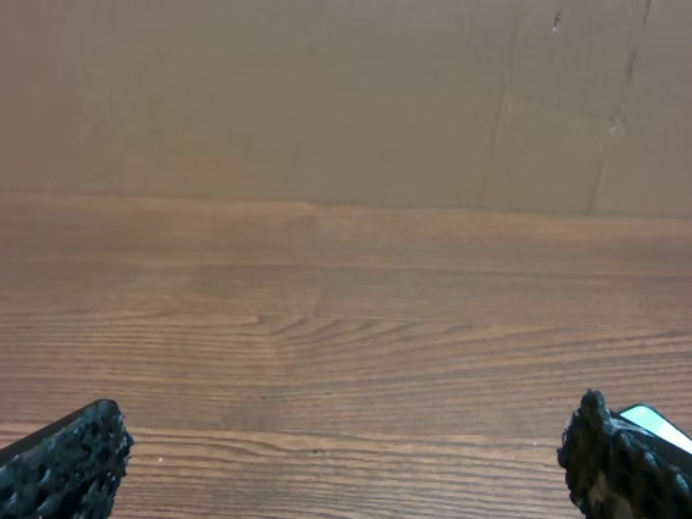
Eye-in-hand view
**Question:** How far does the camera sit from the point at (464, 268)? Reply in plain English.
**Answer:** The point at (464, 268) sits about 48.2 centimeters away.

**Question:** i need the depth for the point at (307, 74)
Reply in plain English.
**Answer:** Around 55.3 centimeters.

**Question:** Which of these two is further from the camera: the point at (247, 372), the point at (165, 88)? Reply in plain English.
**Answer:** The point at (165, 88), it's more distant.

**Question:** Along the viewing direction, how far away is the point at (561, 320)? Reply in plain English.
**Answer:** 41.0 centimeters, roughly.

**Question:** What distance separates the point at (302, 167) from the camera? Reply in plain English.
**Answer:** Close to 60.6 centimeters.

